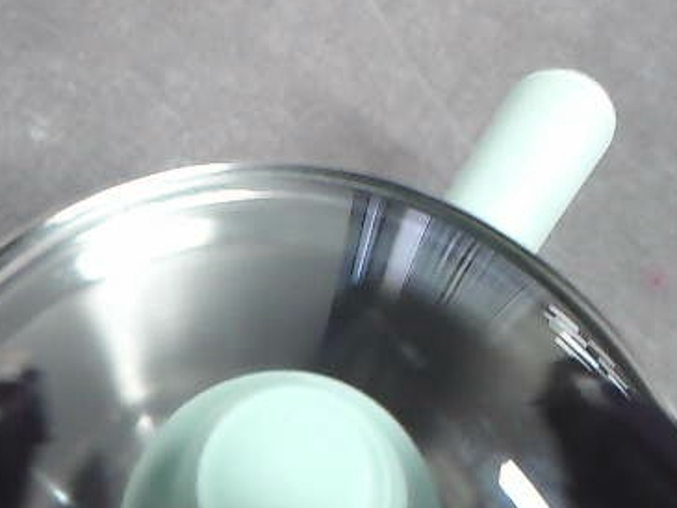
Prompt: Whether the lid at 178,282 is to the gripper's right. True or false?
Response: False.

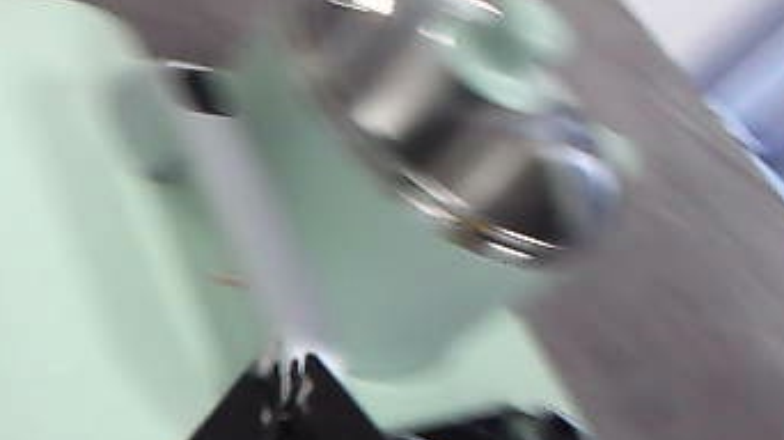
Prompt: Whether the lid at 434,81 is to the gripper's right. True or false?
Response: True.

